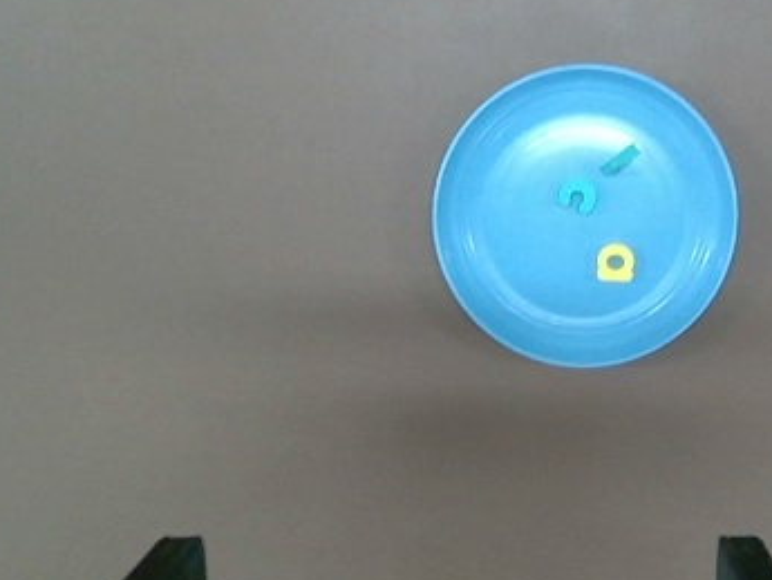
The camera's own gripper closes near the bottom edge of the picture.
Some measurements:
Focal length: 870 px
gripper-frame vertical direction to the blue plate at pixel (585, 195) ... Up.
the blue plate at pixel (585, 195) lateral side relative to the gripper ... Right.
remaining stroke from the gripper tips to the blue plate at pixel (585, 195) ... 419 mm.
